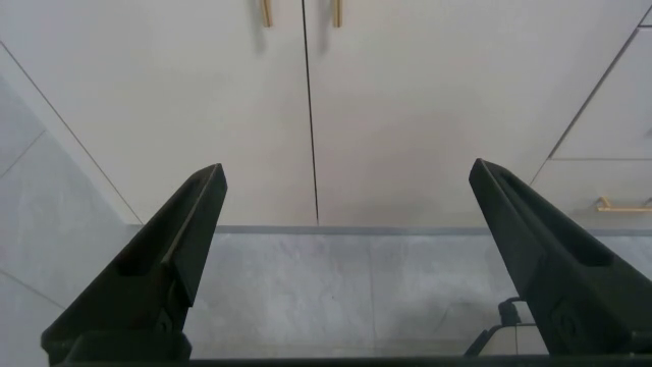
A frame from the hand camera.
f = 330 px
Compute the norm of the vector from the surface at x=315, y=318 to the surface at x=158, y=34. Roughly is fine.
59 cm
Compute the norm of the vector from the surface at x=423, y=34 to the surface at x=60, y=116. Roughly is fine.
56 cm
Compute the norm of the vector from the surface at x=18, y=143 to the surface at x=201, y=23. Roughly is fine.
35 cm
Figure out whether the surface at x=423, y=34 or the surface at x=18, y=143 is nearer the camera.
the surface at x=423, y=34
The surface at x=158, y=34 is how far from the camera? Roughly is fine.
41 cm
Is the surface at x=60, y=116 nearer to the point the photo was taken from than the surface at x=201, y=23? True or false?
false
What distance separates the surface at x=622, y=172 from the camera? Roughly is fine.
58 cm
